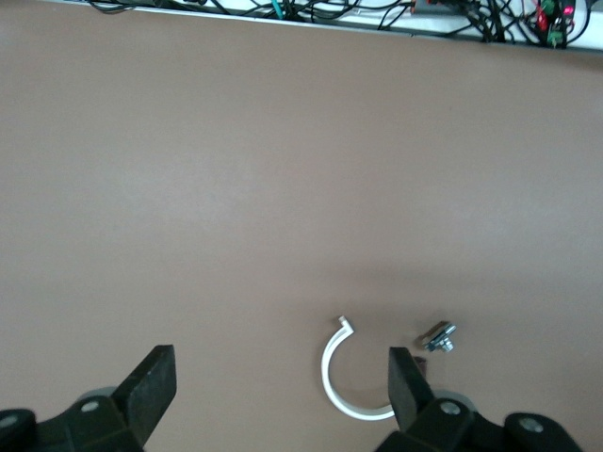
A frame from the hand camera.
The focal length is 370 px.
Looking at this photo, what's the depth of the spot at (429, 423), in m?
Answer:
The camera is 0.099 meters from the spot at (429, 423).
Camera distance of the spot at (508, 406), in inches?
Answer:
24.7 inches.
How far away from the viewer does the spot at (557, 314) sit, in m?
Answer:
That's 0.630 meters.
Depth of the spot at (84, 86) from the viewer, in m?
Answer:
About 0.610 meters.
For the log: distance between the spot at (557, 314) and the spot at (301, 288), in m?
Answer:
It comes to 0.449 meters.
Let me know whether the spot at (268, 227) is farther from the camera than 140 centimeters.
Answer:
No.
